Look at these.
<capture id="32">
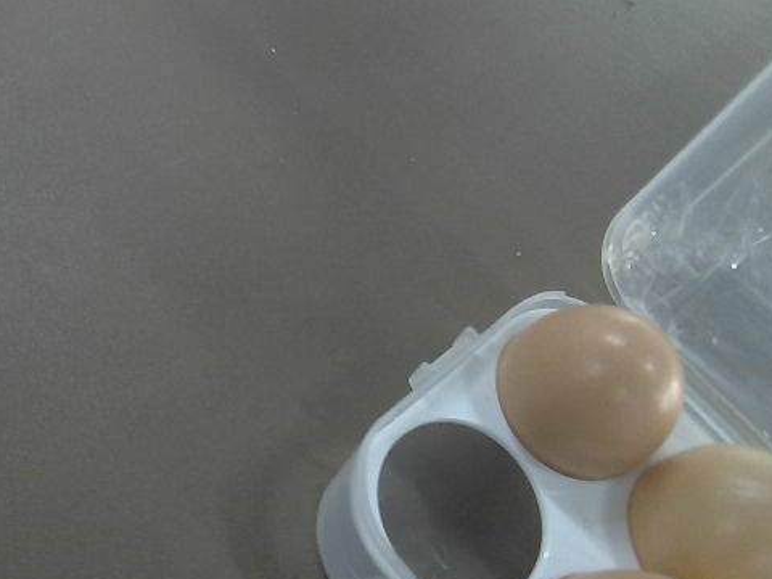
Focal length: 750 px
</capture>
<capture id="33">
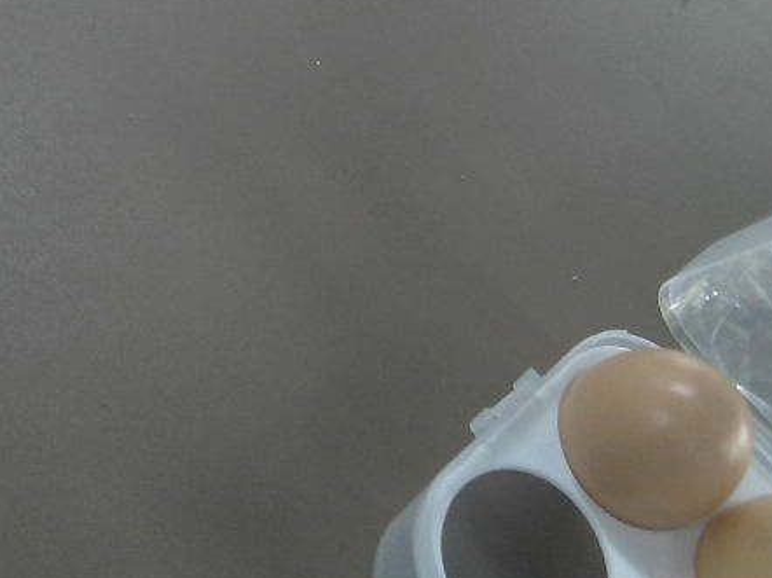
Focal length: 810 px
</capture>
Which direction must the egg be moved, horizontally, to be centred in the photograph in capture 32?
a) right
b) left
b
